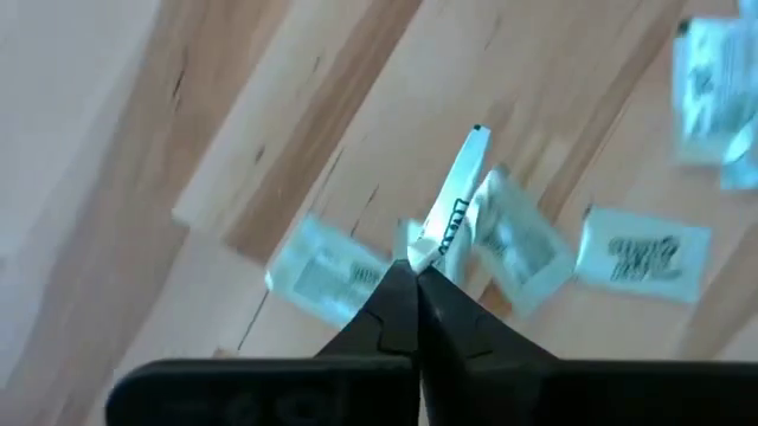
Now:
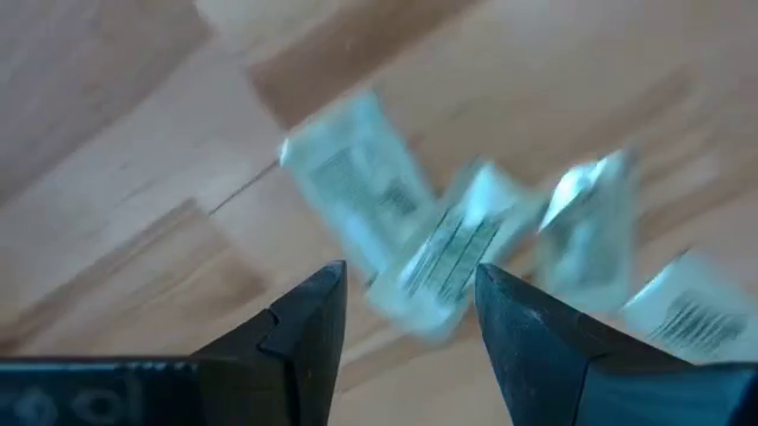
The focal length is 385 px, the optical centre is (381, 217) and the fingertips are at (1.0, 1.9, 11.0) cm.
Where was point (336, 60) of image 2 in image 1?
[277, 204]
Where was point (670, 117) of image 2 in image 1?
[510, 130]
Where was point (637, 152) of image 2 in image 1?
[504, 161]
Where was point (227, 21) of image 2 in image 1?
[197, 215]
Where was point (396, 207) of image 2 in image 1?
[365, 281]
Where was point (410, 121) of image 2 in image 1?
[347, 215]
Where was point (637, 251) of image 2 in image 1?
[556, 225]
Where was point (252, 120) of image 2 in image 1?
[239, 269]
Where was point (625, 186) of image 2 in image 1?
[512, 186]
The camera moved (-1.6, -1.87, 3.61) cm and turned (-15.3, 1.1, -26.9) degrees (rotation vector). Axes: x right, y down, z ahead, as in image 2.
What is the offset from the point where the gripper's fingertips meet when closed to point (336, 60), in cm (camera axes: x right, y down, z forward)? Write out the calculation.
In image 1: (277, 204)
Lens distortion: small
With the camera's turn undone = (277, 204) rotated by (15.3, -1.1, 26.9) degrees = (306, 49)
Parallax in x = 306 - 336 = -30 px
Pixels from centre = 306 - 381 = -75 px
Depth = (focal length * move right - pixels from centre * move ahead) / parallax = (385 * (-1.6) - (-75) * 3.61) / (-30) = (-616 - (-270.75)) / (-30) = -345.25 / (-30) = 11.5 cm
Right of the camera = (x - centre x) * depth / focal length = (336 - 381) * 11.5 / 385 = -1.3 cm
Down from the camera = (y - centre y) * depth / focal length = (60 - 217) * 11.5 / 385 = -4.7 cm
Offset = (right, down, depth) - fingertips = (-1.3, -4.7, 11.5) - (1.0, 1.9, 11.0) = (-2.3, -6.6, 0.5) cm
Between the fingers? no
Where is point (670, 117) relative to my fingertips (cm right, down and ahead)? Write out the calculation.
In image 1: (510, 130)
Lens distortion: small
With the camera's turn undone = (510, 130) rotated by (15.3, -1.1, 26.9) degrees = (564, 92)
Parallax in x = 564 - 670 = -106 px
Pixels from centre = 564 - 381 = 183 px
Depth = (focal length * move right - pixels from centre * move ahead) / parallax = (385 * (-1.6) - 183 * 3.61) / (-106) = (-616 - 660.63) / (-106) = -1276.63 / (-106) = 12.0 cm
Right of the camera = (x - centre x) * depth / focal length = (670 - 381) * 12.0 / 385 = 9.0 cm
Down from the camera = (y - centre y) * depth / focal length = (117 - 217) * 12.0 / 385 = -3.1 cm
Offset = (right, down, depth) - fingertips = (9.0, -3.1, 12.0) - (1.0, 1.9, 11.0) = (8.0, -5.0, 1.0) cm
Between the fingers? no
